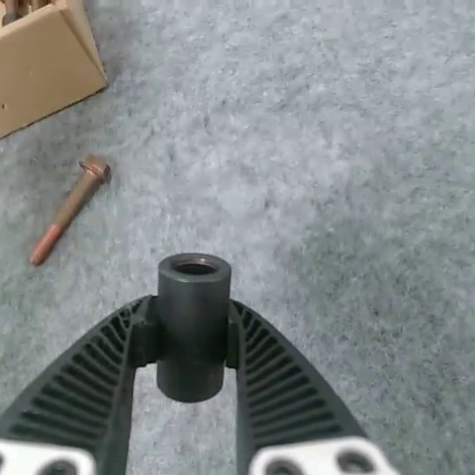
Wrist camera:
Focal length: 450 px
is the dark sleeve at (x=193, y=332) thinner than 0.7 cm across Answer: no
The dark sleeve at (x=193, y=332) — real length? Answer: 4.3 cm
